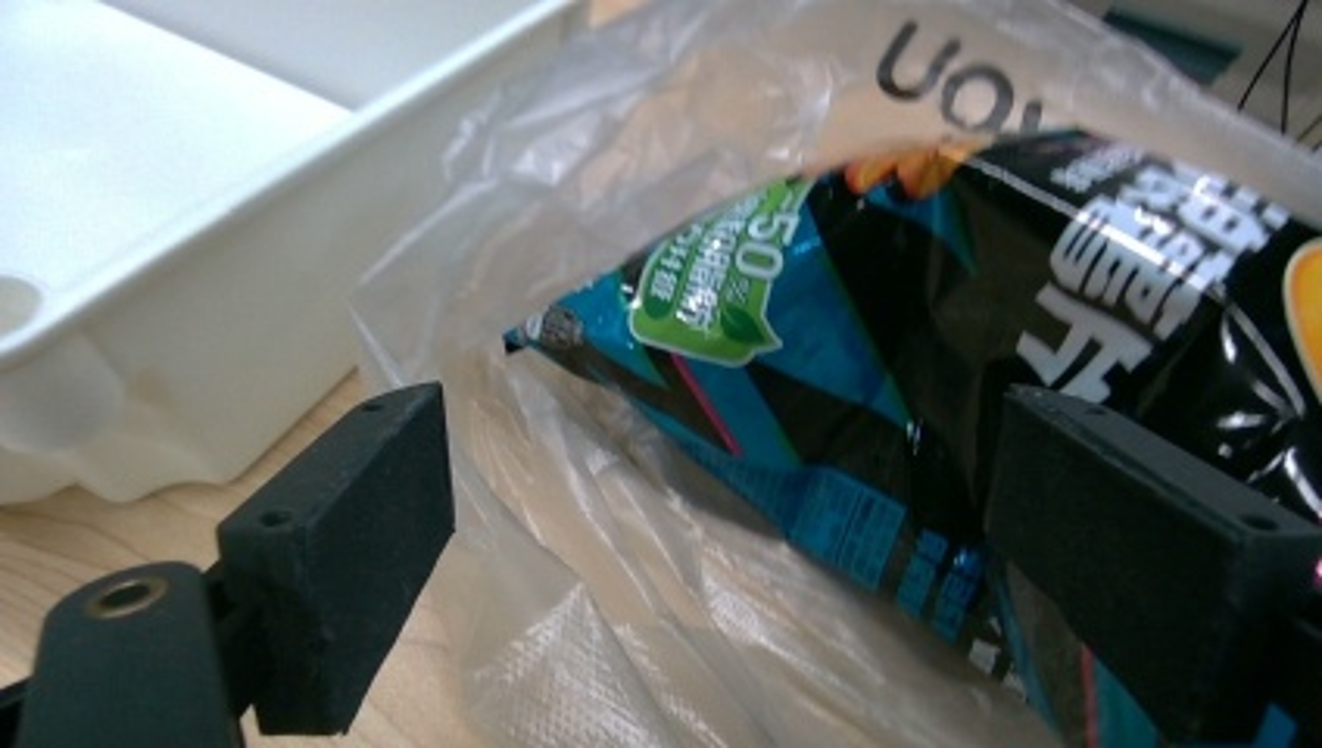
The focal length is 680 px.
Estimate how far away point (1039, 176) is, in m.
0.12
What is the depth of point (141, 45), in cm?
27.7
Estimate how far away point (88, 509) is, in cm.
16.1
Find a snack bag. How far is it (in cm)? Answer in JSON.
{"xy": [818, 331], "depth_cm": 15.2}
